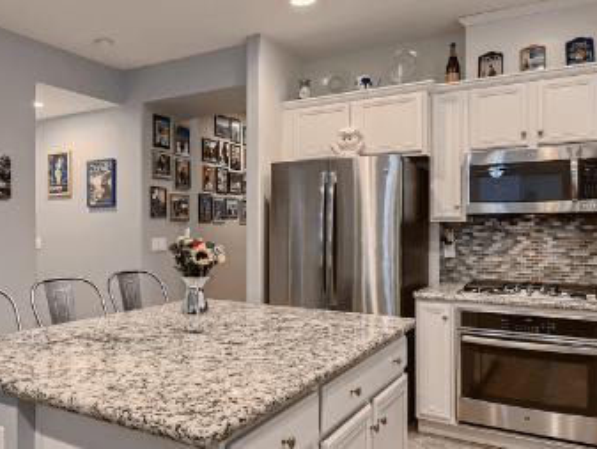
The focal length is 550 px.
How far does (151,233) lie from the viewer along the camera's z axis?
4.62 metres

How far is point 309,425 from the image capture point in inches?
58.8

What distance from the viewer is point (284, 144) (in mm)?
4138

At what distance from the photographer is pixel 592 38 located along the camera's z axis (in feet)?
11.7

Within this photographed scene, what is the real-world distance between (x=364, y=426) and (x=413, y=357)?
1760mm

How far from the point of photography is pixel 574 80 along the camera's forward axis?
3421mm

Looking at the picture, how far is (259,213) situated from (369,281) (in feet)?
3.03

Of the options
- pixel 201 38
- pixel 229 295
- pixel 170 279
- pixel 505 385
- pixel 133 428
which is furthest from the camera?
pixel 229 295

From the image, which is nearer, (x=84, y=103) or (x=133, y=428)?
(x=133, y=428)

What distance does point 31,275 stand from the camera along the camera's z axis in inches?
145

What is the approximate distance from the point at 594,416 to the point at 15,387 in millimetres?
2924

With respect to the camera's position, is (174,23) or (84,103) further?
(84,103)

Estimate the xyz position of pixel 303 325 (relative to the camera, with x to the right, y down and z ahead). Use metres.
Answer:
(0.01, 0.38, 2.12)

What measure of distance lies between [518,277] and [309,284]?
4.33 ft

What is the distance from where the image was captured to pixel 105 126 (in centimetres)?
470

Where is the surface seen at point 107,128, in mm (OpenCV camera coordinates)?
(-1692, -852, 4690)

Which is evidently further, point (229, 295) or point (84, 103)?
point (229, 295)

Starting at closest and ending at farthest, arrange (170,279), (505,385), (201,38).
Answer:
(505,385), (201,38), (170,279)

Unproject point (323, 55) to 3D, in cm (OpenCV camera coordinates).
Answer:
(17, -131, 442)

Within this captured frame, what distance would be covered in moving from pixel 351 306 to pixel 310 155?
3.68 ft

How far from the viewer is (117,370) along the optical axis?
54.6 inches

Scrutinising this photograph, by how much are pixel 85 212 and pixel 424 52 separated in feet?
10.1

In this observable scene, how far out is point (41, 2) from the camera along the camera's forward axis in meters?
3.08
